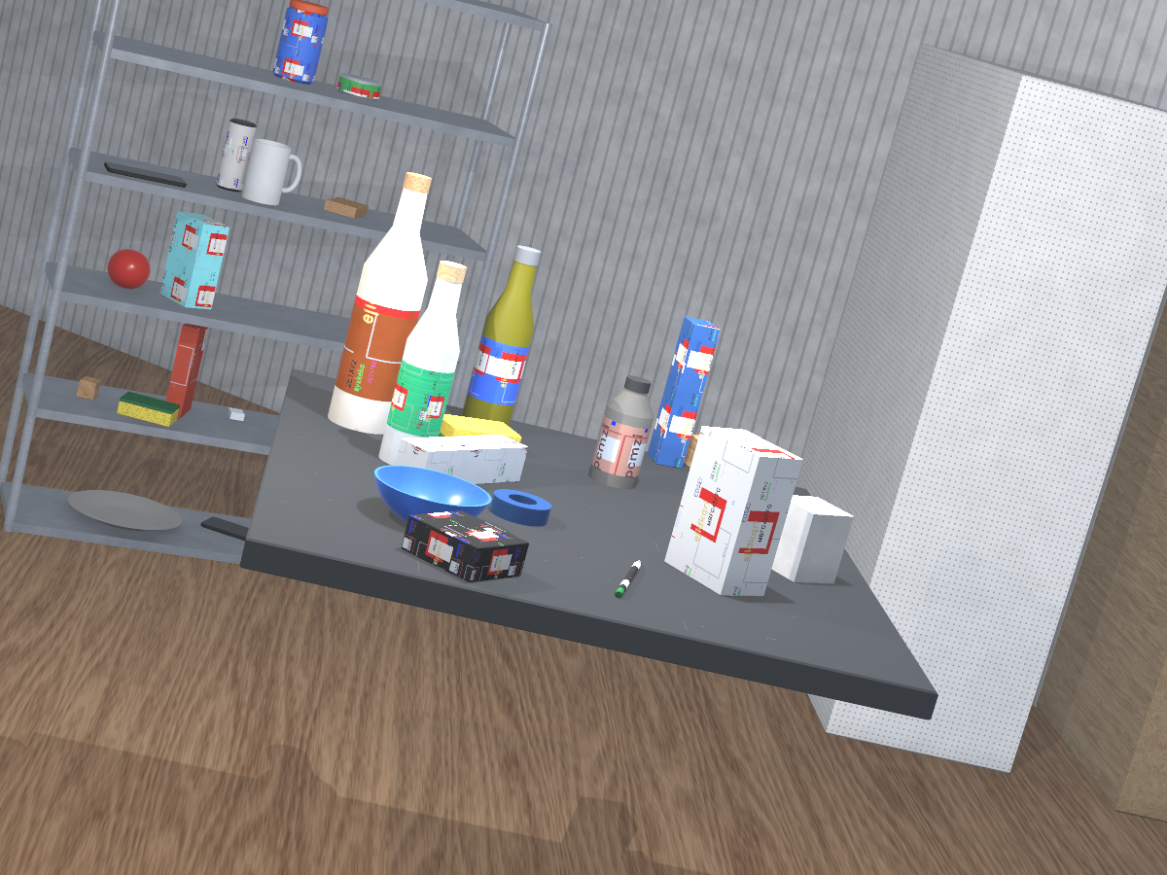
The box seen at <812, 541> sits 2.4 m from the camera.
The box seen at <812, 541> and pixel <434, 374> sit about 0.5 m from each other.
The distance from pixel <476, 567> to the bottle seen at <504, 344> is 0.6 m.
